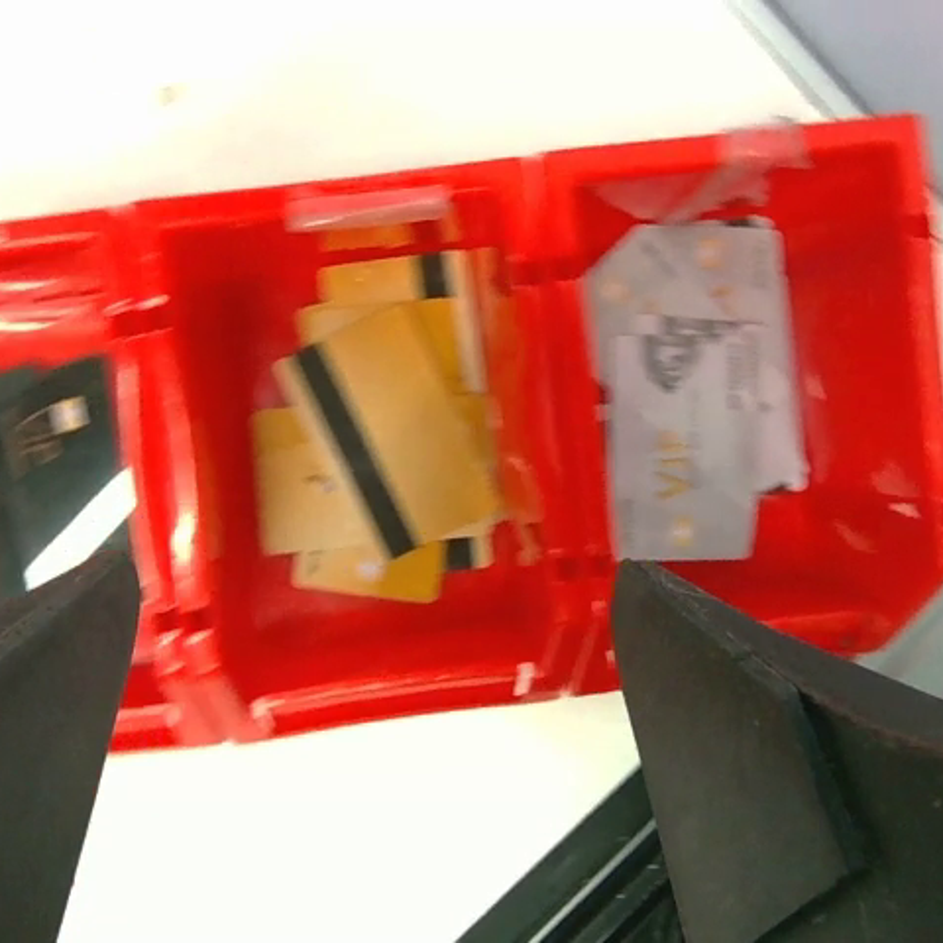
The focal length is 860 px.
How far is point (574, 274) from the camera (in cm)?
25.2
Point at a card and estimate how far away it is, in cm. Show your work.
Position in the image: (362, 384)
Edge pixels: (336, 330), (440, 537)
Size in the image = √((440 - 336)² + (537 - 330)²) = 232 px
True size ≈ 8.7 cm
Distance = focal length · true size / size in the image = 860 · 8.7 / 232 = 32.2 cm
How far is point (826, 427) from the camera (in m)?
0.313
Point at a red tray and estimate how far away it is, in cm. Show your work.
Position in the image: (171, 279)
Edge pixels: (218, 195), (282, 733)
Size in the image = √((282 - 218)² + (733 - 195)²) = 542 px
True size ≈ 17.5 cm
Distance = focal length · true size / size in the image = 860 · 17.5 / 542 = 27.8 cm
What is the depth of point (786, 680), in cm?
8.8
